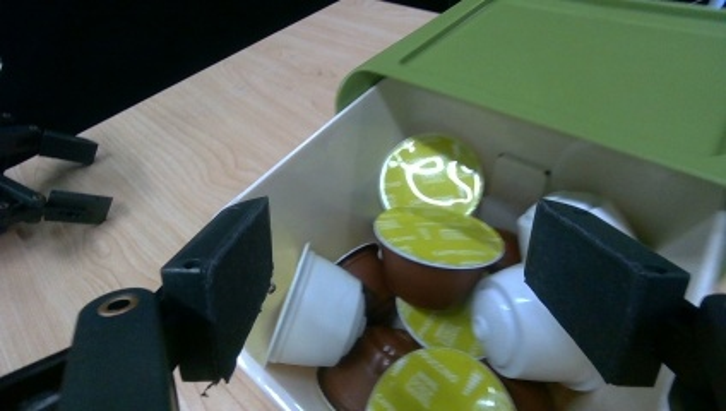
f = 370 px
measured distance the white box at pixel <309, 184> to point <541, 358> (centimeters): 11
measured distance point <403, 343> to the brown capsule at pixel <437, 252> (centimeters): 5
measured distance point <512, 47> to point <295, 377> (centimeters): 17
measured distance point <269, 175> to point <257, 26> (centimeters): 71
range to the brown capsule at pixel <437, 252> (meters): 0.14
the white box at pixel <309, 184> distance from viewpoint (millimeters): 166
